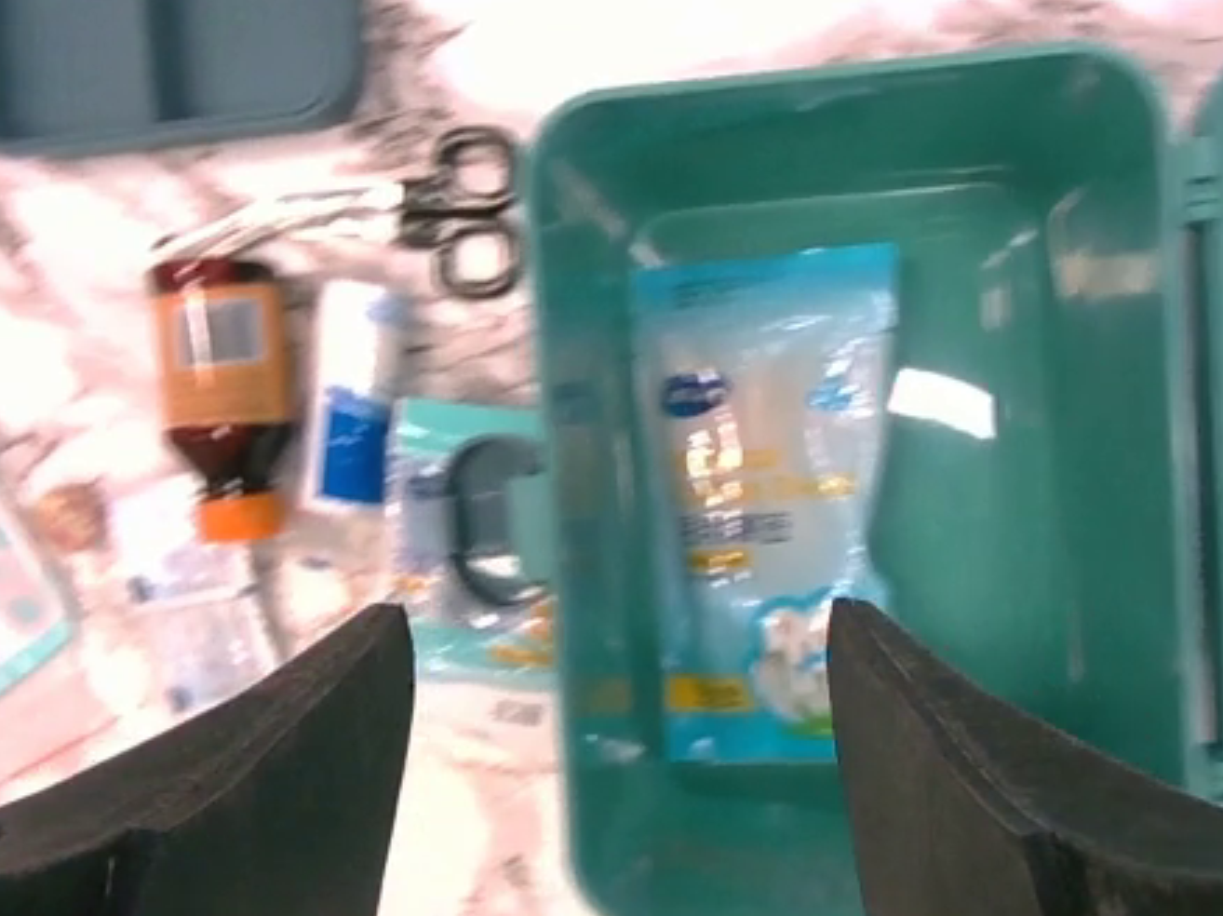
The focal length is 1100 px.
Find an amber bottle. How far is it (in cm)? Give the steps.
Pixel: (216, 305)
Edge pixels: (211, 257), (246, 539)
Span in pixels = √((246 − 211)² + (539 − 257)²) = 284 px
Real span ≈ 9.9 cm
Distance from the camera = focal length × real span ÷ span in pixels = 1100 × 9.9 ÷ 284 = 38.3 cm
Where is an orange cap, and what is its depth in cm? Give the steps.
Pixel: (227, 515)
Edge pixels: (198, 523), (284, 513)
Span in pixels = √((284 − 198)² + (523 − 513)²) = 87 px
Real span ≈ 3.0 cm
Distance from the camera = focal length × real span ÷ span in pixels = 1100 × 3.0 ÷ 87 = 37.9 cm
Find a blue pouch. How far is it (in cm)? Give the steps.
Pixel: (760, 353)
Edge pixels: (765, 261), (765, 761)
Span in pixels = 761 − 261 = 500 px
Real span ≈ 17.3 cm
Distance from the camera = focal length × real span ÷ span in pixels = 1100 × 17.3 ÷ 500 = 38.1 cm
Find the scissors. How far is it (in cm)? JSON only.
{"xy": [445, 213], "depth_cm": 40.2}
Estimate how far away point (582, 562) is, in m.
0.307
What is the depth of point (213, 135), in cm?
40.2
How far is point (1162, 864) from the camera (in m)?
0.061
